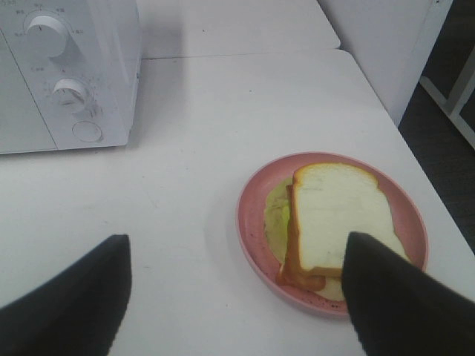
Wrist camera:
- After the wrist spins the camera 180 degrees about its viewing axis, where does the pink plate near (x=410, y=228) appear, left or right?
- left
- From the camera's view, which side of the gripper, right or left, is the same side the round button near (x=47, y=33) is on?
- left
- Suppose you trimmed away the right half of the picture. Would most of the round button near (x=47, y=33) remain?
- yes
